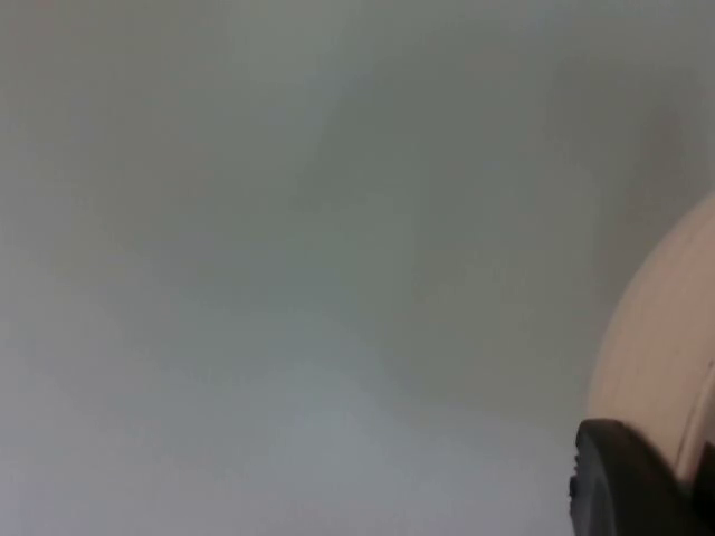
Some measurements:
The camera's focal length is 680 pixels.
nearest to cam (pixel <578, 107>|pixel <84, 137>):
Pixel <84, 137>
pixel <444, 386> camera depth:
0.240 m
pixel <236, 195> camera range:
0.219 m
